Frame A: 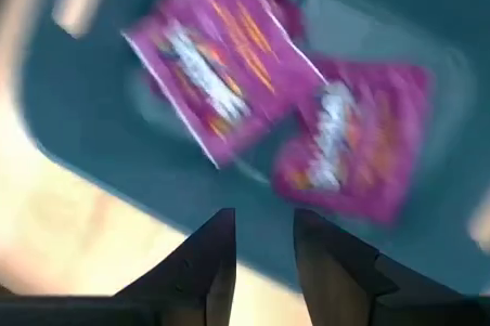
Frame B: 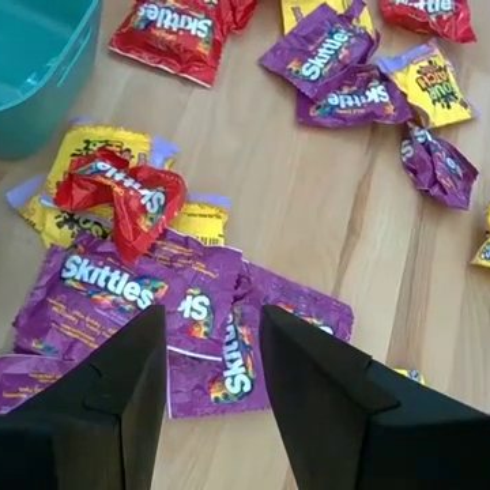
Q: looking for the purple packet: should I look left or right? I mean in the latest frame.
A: right
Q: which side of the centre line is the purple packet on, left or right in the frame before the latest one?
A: right
